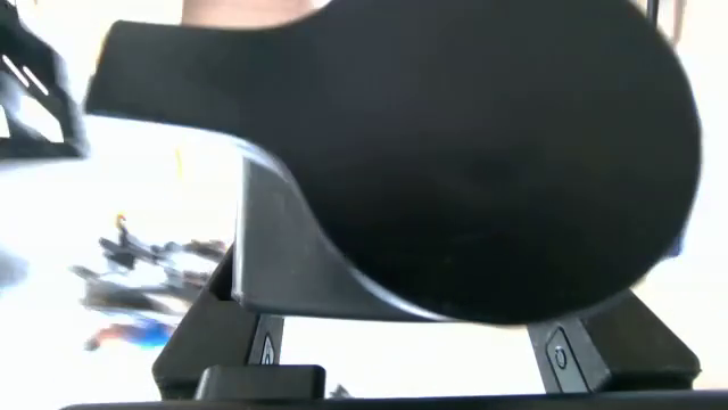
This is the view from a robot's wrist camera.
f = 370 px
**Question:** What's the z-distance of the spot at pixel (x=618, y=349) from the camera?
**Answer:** 9.7 centimetres.

